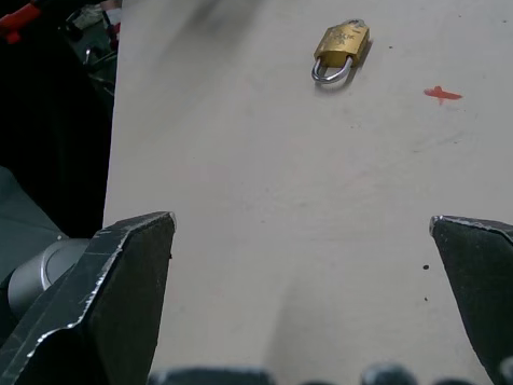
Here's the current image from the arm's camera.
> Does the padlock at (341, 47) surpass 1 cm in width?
Yes.
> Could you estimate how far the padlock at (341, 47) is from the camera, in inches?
Approximately 8.8 in.
